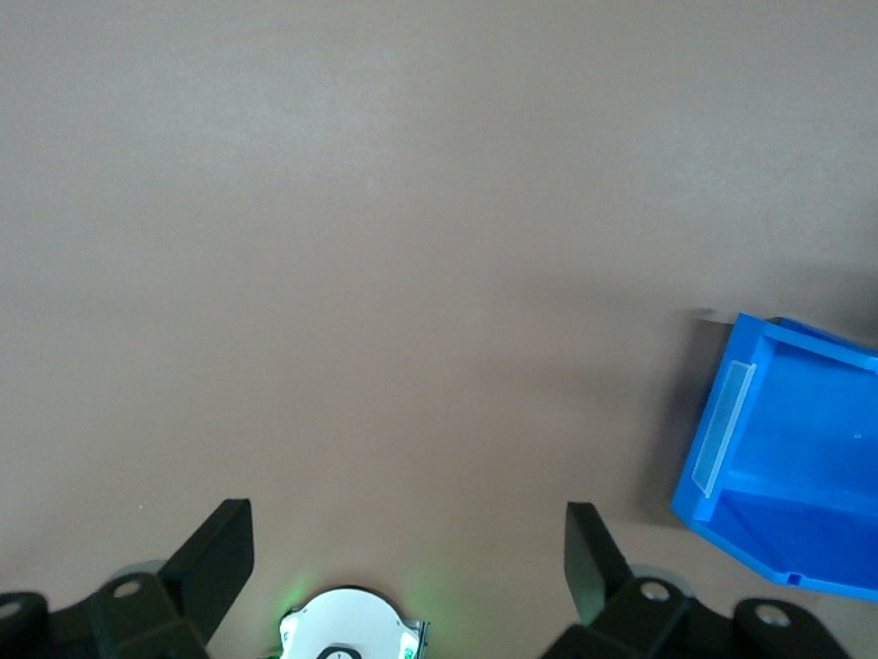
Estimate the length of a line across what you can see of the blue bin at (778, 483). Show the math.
Physical size ~ 24.5 cm
Edges: (765, 577), (847, 342)
Size in pixels = sqrt((847 - 765)**2 + (577 - 342)**2) = 249 px
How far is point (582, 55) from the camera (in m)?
0.531
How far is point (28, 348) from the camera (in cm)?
63.2
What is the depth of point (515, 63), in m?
0.536
